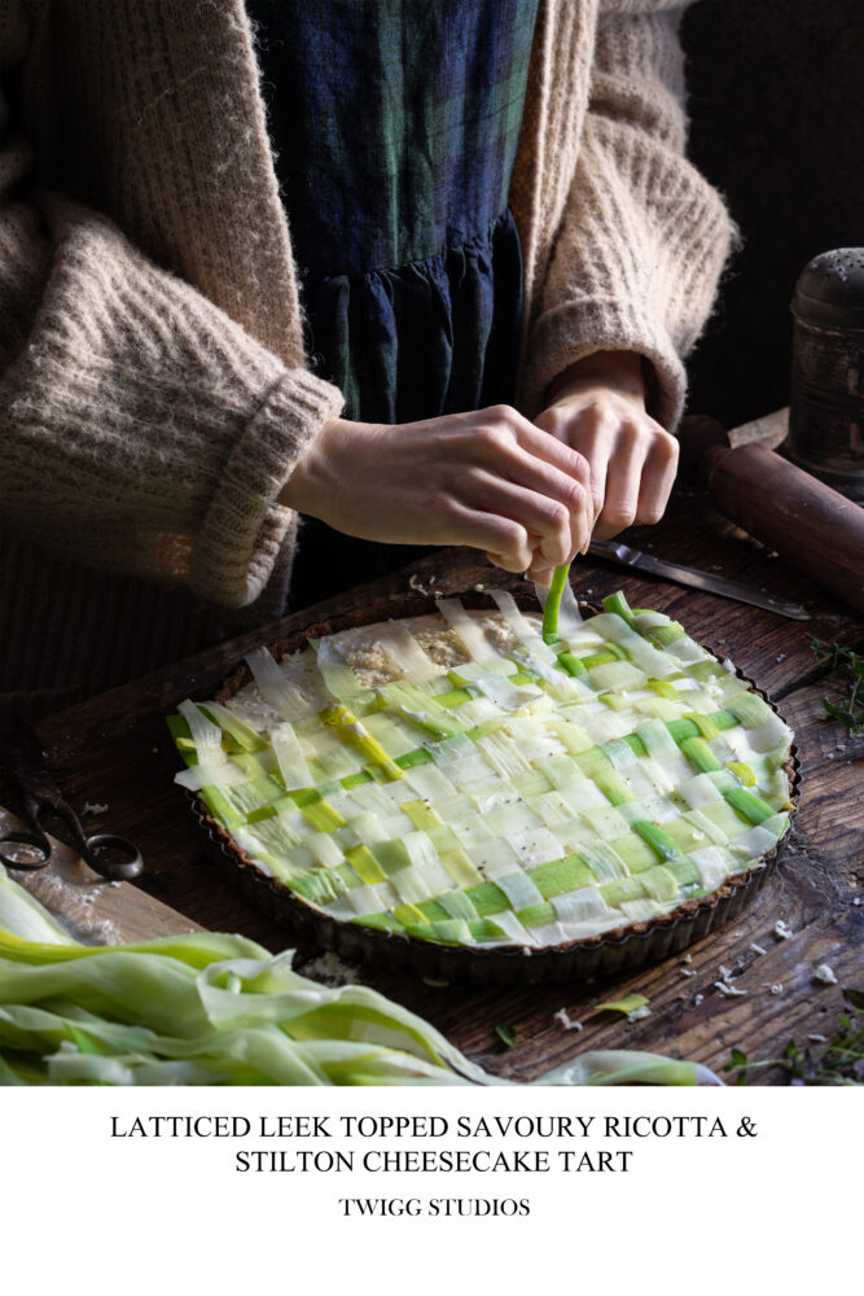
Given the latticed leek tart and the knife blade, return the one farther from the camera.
the knife blade
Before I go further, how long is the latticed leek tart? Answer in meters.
approximately 0.254 m
